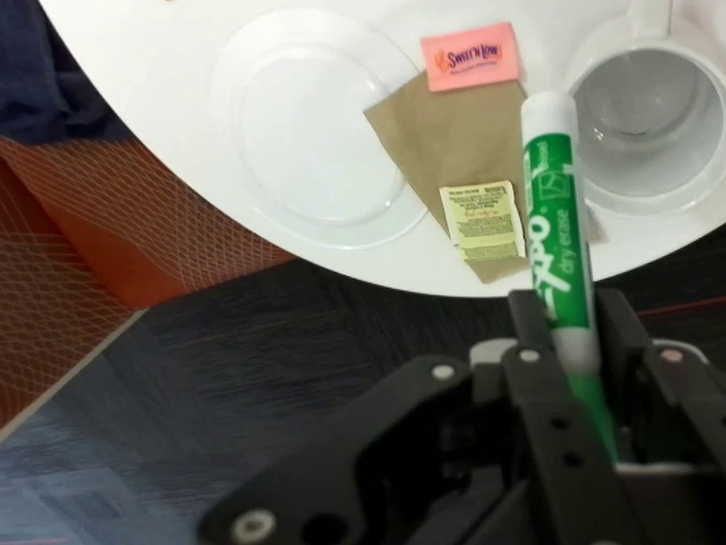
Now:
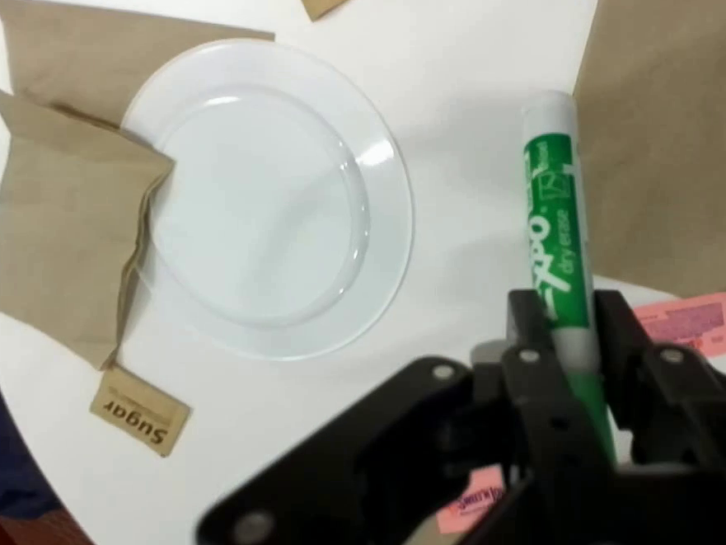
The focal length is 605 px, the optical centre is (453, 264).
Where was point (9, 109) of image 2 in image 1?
out of view
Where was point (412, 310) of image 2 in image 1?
out of view
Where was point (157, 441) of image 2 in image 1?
out of view
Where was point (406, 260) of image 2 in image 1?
out of view
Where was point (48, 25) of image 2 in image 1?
out of view
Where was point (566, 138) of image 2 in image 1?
moved
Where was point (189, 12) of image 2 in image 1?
out of view
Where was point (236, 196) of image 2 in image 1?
out of view
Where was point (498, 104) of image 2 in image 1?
out of view
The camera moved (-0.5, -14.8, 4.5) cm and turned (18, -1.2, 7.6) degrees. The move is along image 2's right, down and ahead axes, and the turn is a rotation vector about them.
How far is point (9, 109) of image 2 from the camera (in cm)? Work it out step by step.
In image 1: out of view, so can't triangulate
Estimated depth ~ 34.9 cm
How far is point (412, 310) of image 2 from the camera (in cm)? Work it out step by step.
In image 1: out of view, so can't triangulate
Estimated depth ~ 35.1 cm
